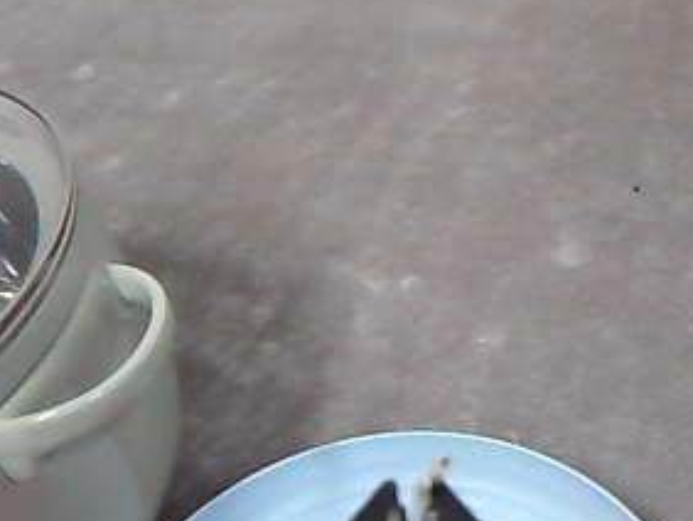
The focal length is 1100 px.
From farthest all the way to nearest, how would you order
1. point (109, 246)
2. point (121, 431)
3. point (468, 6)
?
1. point (468, 6)
2. point (109, 246)
3. point (121, 431)

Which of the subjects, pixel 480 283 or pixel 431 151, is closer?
pixel 480 283

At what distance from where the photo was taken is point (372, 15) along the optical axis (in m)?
0.723

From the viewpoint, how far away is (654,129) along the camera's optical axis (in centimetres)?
57.1

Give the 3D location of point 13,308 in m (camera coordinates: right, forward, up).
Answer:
(-0.097, 0.331, -0.014)

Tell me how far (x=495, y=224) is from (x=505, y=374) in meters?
0.102

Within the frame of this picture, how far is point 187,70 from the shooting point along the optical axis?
0.712 meters

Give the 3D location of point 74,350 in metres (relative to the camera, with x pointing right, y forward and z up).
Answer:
(-0.083, 0.345, -0.028)

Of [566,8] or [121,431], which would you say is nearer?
[121,431]

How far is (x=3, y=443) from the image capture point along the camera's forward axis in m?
0.318

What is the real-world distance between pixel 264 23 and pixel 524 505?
44.0 centimetres

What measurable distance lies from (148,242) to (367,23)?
22.8cm

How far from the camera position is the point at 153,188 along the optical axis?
0.616 m

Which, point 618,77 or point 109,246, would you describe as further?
point 618,77

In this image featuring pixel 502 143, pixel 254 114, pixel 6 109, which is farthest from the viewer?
pixel 254 114

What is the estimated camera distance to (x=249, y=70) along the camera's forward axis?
69.8cm

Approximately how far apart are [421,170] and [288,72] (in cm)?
14.4

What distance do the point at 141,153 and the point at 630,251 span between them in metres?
0.291

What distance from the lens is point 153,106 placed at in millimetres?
684

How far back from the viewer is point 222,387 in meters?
0.487

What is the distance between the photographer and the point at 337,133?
0.623m

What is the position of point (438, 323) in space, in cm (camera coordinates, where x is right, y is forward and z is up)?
(4.1, 49.2, -2.8)

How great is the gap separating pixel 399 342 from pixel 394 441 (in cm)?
8.0
